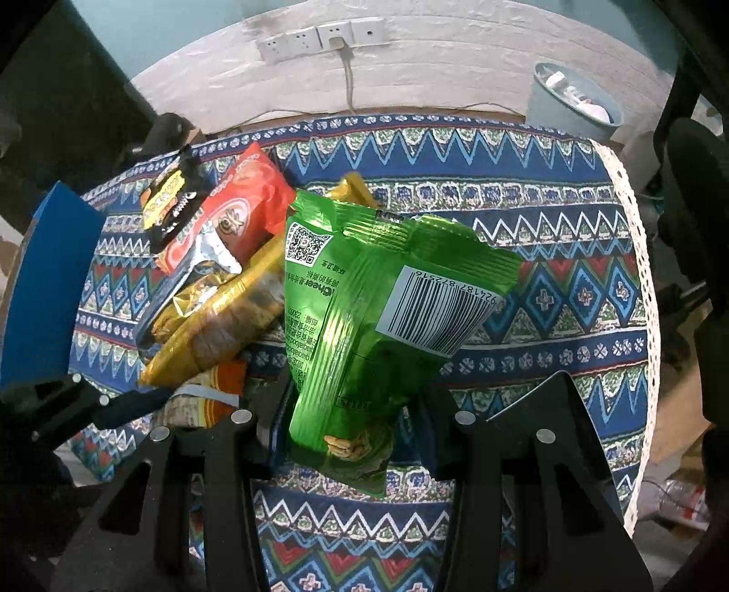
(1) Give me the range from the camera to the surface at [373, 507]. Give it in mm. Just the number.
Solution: 142
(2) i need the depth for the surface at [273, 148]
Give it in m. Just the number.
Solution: 0.23
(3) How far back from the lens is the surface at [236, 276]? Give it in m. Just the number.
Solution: 0.18
